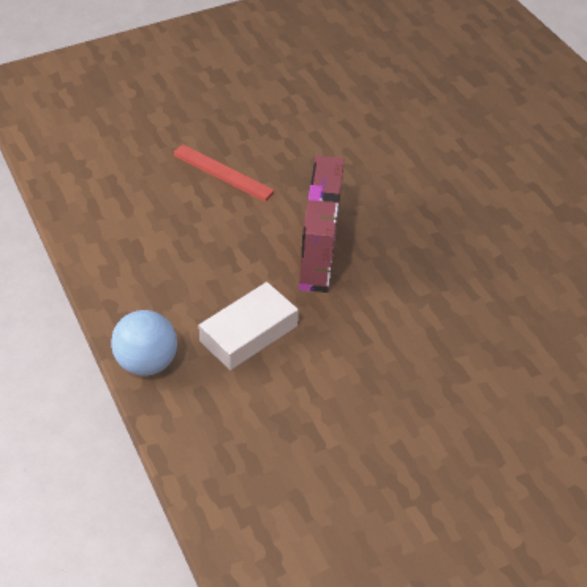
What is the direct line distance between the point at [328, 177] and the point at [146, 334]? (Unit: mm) 273
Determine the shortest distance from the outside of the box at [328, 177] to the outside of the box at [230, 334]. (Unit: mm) 36
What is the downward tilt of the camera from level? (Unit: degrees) 48
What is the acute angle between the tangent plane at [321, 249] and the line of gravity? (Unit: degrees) 0
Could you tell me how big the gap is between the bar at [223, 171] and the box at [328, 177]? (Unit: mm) 55
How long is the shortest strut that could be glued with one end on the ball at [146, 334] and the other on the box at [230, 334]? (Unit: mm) 28
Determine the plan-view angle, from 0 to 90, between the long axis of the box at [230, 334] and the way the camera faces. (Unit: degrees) 46
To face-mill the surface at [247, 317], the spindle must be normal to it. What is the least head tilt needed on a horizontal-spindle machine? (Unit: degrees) 90
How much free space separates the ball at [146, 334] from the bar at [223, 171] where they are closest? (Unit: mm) 241
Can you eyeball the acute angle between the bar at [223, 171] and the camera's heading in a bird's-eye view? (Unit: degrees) 58
